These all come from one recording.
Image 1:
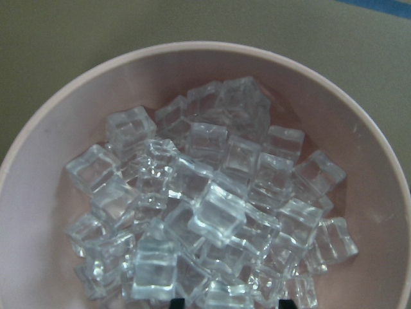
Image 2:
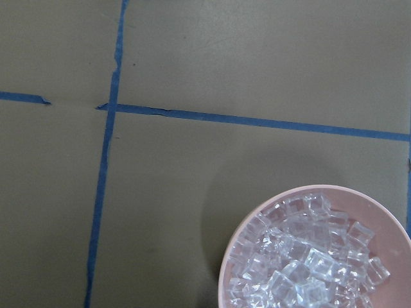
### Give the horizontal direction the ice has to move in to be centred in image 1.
right

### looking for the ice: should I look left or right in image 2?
right

